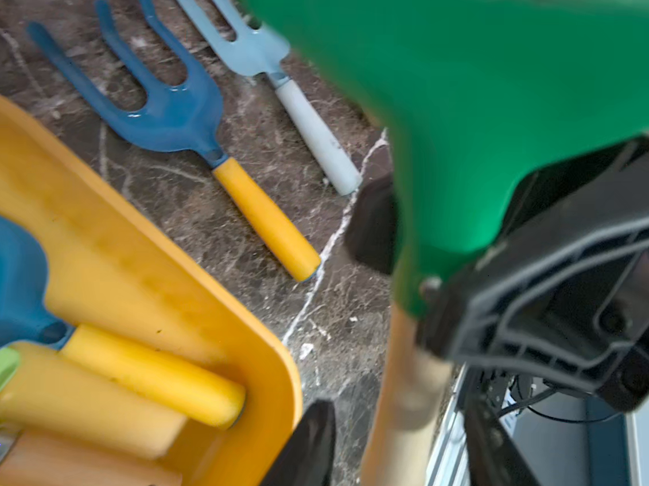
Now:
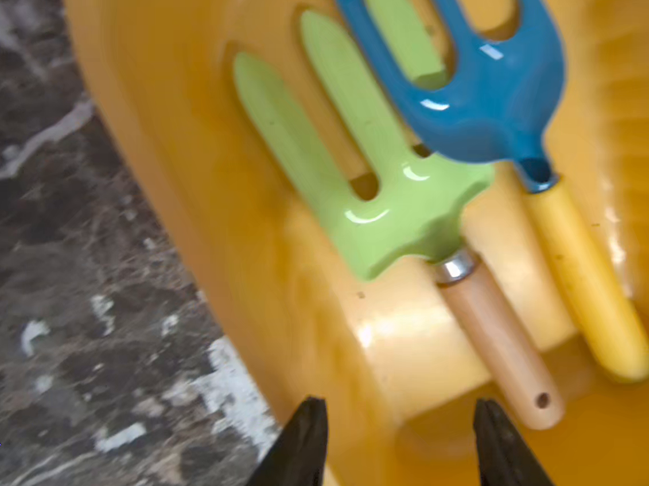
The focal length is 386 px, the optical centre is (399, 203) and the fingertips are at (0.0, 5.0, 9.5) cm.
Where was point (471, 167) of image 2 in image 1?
out of view
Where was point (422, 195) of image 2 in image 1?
out of view
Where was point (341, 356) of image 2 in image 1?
out of view
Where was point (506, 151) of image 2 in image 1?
[20, 331]
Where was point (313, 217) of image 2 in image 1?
out of view
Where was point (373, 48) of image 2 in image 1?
out of view
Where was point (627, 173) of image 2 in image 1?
[152, 288]
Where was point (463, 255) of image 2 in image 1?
out of view
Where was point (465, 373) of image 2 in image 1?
out of view
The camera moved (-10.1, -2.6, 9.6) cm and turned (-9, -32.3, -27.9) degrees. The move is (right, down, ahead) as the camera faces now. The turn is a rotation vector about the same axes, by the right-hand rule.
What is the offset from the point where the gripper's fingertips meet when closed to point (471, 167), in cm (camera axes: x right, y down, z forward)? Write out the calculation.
Same point in image 1: out of view, so can't triangulate
Estimated depth ≈ 15.4 cm
Right of the camera = (x - centre x) · depth / focal length = (471 - 399) · 15.4 / 386 = 2.9 cm
Down from the camera = (y - centre y) · depth / focal length = (167 - 203) · 15.4 / 386 = -1.4 cm
Offset = (right, down, depth) - fingertips = (2.9, -1.4, 15.4) - (0.0, 5.0, 9.5) = (2.9, -6.4, 5.9) cm
Between the fingers? no
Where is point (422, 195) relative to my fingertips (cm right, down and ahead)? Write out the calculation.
Same point in image 1: out of view, so can't triangulate
Estimated depth ≈ 15.0 cm
Right of the camera = (x - centre x) · depth / focal length = (422 - 399) · 15.0 / 386 = 0.9 cm
Down from the camera = (y - centre y) · depth / focal length = (195 - 203) · 15.0 / 386 = -0.3 cm
Offset = (right, down, depth) - fingertips = (0.9, -0.3, 15.0) - (0.0, 5.0, 9.5) = (0.9, -5.3, 5.5) cm
Between the fingers? no
